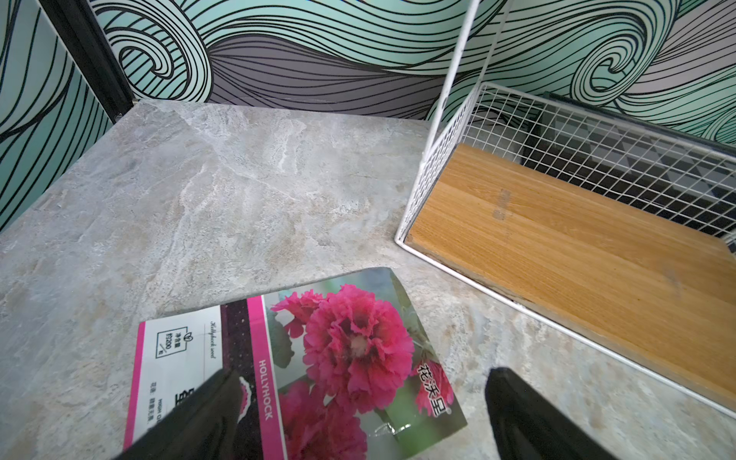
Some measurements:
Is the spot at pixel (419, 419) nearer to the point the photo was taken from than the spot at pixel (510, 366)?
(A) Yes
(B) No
A

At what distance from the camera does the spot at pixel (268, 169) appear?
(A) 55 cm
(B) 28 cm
B

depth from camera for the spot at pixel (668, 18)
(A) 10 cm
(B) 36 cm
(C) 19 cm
B

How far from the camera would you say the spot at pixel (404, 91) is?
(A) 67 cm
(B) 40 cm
B

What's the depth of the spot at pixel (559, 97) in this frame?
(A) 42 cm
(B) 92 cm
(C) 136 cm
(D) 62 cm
A

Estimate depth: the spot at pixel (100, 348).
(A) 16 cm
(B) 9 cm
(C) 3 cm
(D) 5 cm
A

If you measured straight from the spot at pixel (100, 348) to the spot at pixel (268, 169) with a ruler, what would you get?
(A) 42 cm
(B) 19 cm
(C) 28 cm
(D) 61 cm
B

